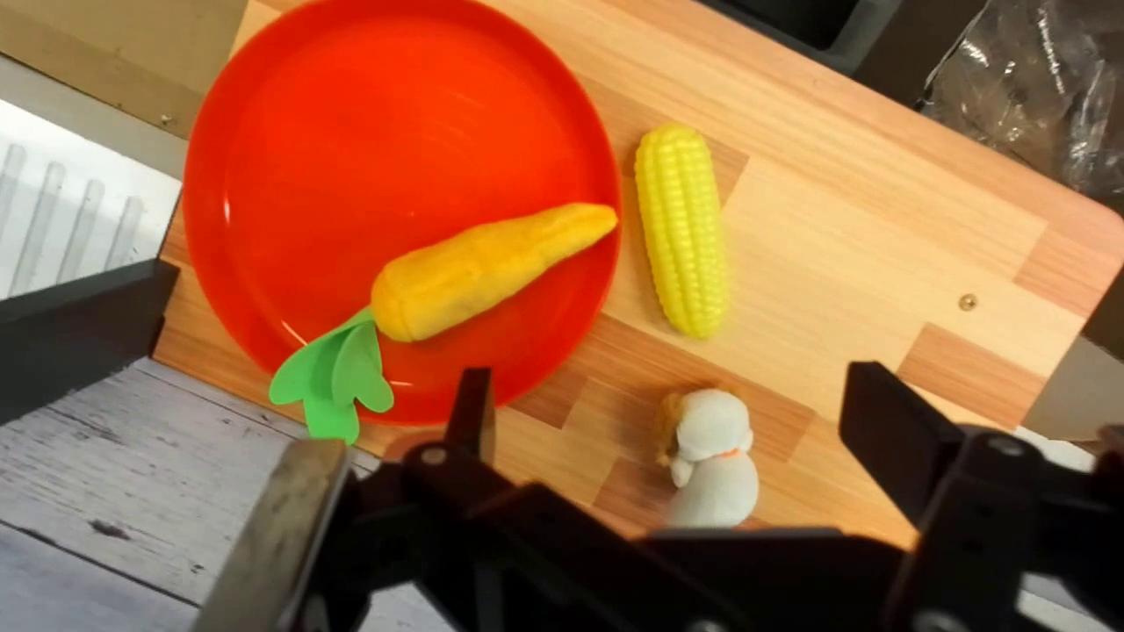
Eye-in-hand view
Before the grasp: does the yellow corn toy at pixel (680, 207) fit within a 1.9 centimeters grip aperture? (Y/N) N
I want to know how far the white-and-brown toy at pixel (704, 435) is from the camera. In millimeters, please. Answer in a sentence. In camera coordinates, the white-and-brown toy at pixel (704, 435) has a depth of 278 millimeters.
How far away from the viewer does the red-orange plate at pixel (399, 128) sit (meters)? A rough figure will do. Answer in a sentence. The red-orange plate at pixel (399, 128) is at a depth of 0.28 meters.
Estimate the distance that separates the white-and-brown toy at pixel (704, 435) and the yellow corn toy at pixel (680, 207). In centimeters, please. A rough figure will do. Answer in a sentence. distance from the white-and-brown toy at pixel (704, 435) to the yellow corn toy at pixel (680, 207) is roughly 10 centimeters
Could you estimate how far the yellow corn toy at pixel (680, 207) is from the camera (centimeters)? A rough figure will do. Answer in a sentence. Seen from the camera, the yellow corn toy at pixel (680, 207) lies at a depth of 26 centimeters.
